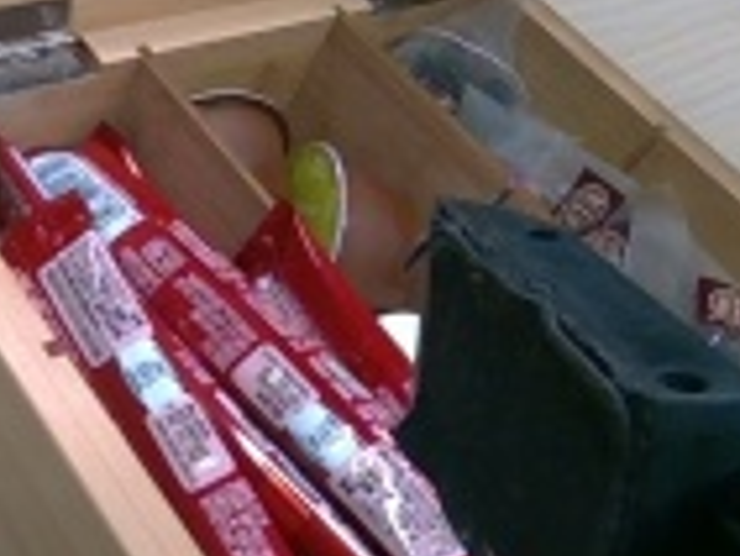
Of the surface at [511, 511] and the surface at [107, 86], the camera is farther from the surface at [107, 86].
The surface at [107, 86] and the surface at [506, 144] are 11.7 centimeters apart.
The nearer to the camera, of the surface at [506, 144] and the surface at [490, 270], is the surface at [490, 270].
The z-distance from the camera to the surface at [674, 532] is 8.4 centimeters.
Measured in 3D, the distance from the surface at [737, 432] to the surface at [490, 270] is 2.4 centimeters.
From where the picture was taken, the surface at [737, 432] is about 8.2 centimeters away.
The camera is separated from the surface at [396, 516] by 20.9 centimeters.
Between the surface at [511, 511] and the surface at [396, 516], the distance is 11.5 centimeters.
